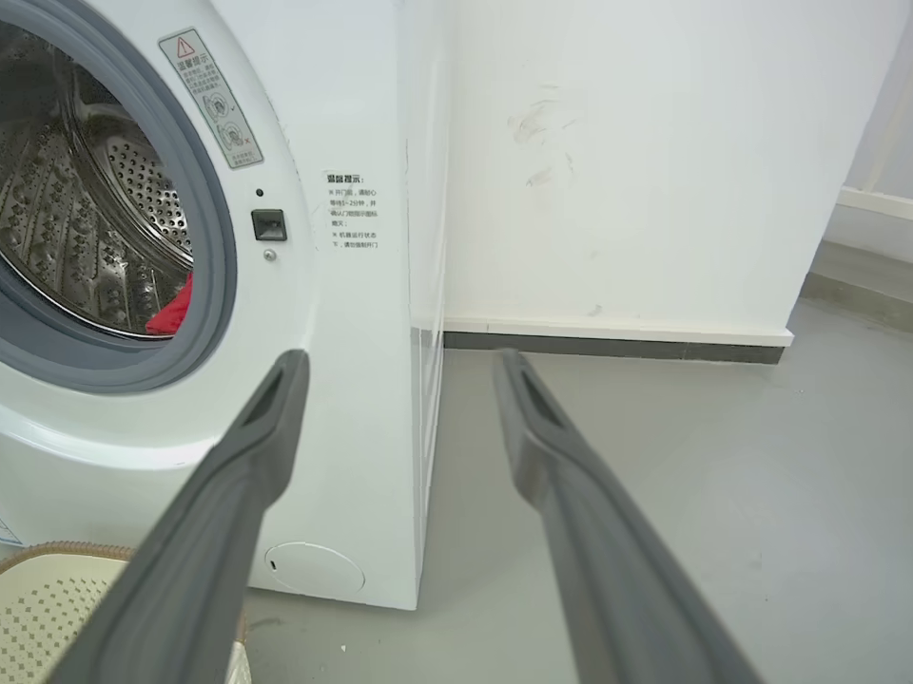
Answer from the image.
Q: What is the true length of the small printed notice @ (352, 217), not its size in pixels?
A: 4.8 centimeters
Q: How about the small printed notice @ (352, 217), does it exceed 1.6 centimeters across? Yes or no?
A: yes
Q: The basket is how far from the camera?
A: 50.0 centimeters
